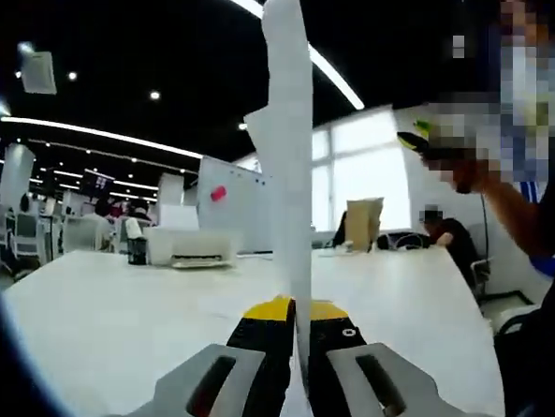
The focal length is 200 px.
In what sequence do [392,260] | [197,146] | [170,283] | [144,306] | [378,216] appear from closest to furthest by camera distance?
1. [144,306]
2. [170,283]
3. [392,260]
4. [378,216]
5. [197,146]

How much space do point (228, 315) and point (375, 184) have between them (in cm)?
256.5

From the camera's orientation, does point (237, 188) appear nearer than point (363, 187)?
Yes

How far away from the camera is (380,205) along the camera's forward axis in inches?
67.33

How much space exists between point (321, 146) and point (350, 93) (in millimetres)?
1192

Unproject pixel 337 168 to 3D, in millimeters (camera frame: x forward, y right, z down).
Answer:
(2836, 898, -607)

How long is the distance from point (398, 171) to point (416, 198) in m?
0.43

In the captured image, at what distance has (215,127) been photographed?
358.6cm

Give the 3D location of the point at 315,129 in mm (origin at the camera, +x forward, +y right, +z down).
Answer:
(3203, 655, -1370)

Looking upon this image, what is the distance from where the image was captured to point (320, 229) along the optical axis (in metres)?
2.92

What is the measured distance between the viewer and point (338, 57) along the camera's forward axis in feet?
6.06

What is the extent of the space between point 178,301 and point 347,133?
305.4cm

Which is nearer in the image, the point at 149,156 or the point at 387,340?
the point at 387,340

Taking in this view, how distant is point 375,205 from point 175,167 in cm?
516.9

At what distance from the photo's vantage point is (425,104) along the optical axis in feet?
6.07

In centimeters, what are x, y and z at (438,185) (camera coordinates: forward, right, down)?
(175.7, 190.1, -27.6)

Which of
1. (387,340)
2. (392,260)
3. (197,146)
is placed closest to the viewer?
(387,340)

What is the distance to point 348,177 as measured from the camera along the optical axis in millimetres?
2690

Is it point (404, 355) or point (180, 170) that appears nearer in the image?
point (404, 355)

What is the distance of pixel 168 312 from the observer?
0.26 m

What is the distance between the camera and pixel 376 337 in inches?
7.42

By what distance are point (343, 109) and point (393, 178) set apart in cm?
146.2

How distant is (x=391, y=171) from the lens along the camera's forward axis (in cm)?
223.5
